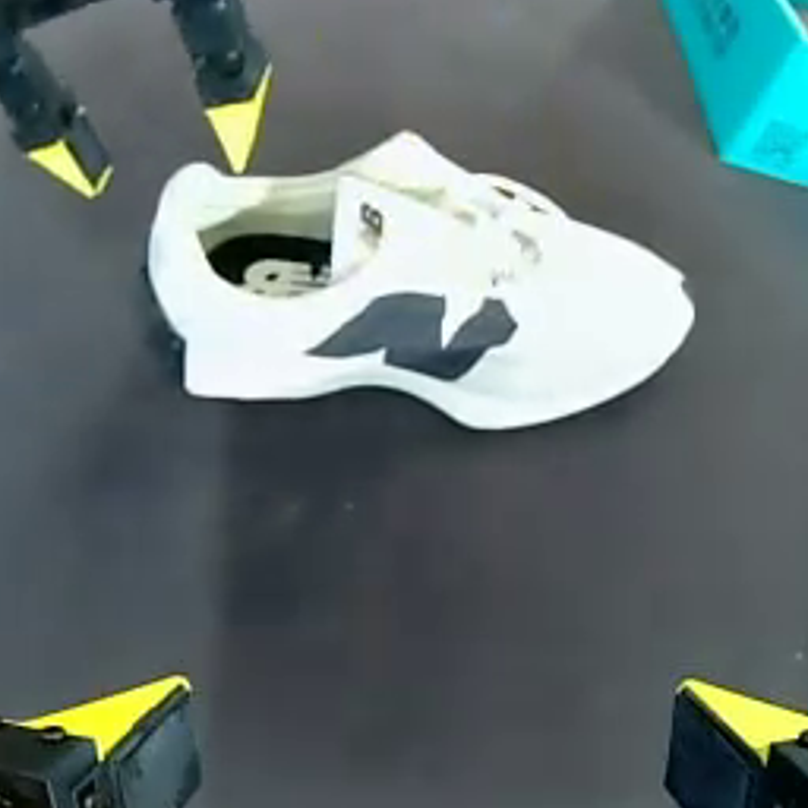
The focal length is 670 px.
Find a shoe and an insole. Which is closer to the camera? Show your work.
Shoe: at (424, 276), depth ~ 28.2 cm
Insole: at (260, 260), depth ~ 33.2 cm
Depths: 28.2 < 33.2
Closer: shoe
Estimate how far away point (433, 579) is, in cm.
33.1
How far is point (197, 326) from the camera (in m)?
0.299
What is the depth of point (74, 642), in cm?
29.5
